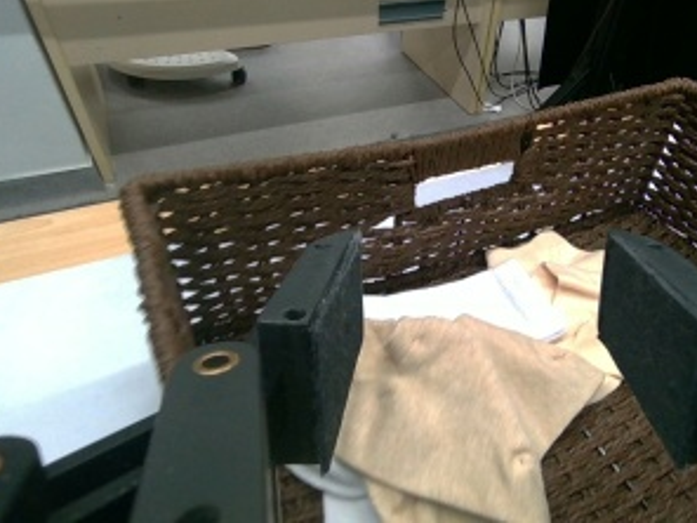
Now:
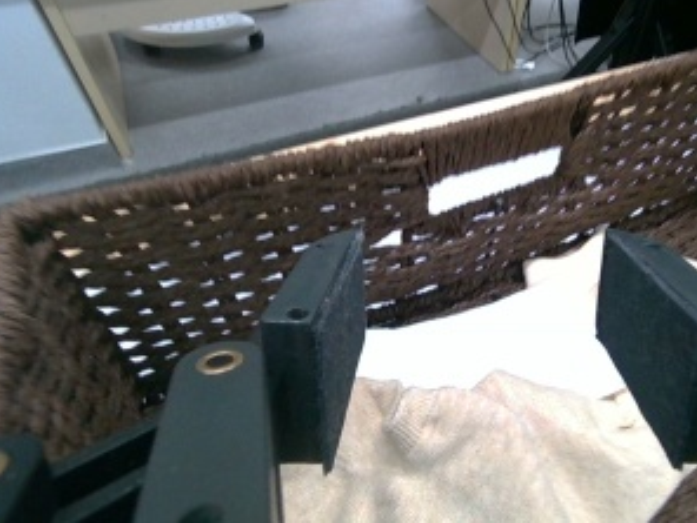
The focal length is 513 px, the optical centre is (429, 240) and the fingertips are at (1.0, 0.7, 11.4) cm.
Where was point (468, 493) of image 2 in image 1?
[444, 385]
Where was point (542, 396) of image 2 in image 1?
[497, 333]
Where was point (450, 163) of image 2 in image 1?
[432, 167]
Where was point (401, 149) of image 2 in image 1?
[397, 154]
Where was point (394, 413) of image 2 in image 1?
[392, 333]
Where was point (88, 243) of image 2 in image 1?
[178, 208]
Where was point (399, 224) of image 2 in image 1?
[393, 211]
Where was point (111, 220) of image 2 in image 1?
[198, 191]
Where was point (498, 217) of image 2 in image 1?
[466, 212]
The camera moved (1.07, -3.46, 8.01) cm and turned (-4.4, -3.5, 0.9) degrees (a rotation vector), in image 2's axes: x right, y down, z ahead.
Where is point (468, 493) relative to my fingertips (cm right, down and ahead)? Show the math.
In image 1: (444, 385)
Lens distortion: small
Without the rotation = (444, 385) rotated by (4.4, 3.5, -0.9) degrees = (477, 343)
Shift in y = 343 − 493 = -150 px
Pixels from centre = 343 − 240 = 103 px
Depth = (focal length × move down − pixels from centre × move ahead) ÷ shift = (513 × (-3.46) − 103 × 8.01) ÷ (-150) = (-1774.98 − 825.03) ÷ (-150) = -2600.01 ÷ (-150) = 17.3 cm
Right of the camera = (x − centre x) × depth ÷ focal length = (468 − 429) × 17.3 ÷ 513 = 1.3 cm
Down from the camera = (y − centre y) × depth ÷ focal length = (493 − 240) × 17.3 ÷ 513 = 8.5 cm
From the fingertips = (right, down, depth) − fingertips = (1.3, 8.5, 17.3) − (1.0, 0.7, 11.4) = (0.3, 7.8, 5.9) cm
If I closed now, would that point be between the fingertips? no
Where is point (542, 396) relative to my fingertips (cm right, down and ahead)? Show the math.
In image 1: (497, 333)
Lens distortion: small
Without the rotation = (497, 333) rotated by (4.4, 3.5, -0.9) degrees = (529, 292)
Shift in y = 292 − 396 = -104 px
Pixels from centre = 292 − 240 = 52 px
Depth = (focal length × move down − pixels from centre × move ahead) ÷ shift = (513 × (-3.46) − 52 × 8.01) ÷ (-104) = (-1774.98 − 416.52) ÷ (-104) = -2191.5 ÷ (-104) = 21.1 cm
Right of the camera = (x − centre x) × depth ÷ focal length = (542 − 429) × 21.1 ÷ 513 = 4.6 cm
Down from the camera = (y − centre y) × depth ÷ focal length = (396 − 240) × 21.1 ÷ 513 = 6.4 cm
From the fingertips = (right, down, depth) − fingertips = (4.6, 6.4, 21.1) − (1.0, 0.7, 11.4) = (3.6, 5.7, 9.7) cm
If I closed now, would that point be between the fingertips? no
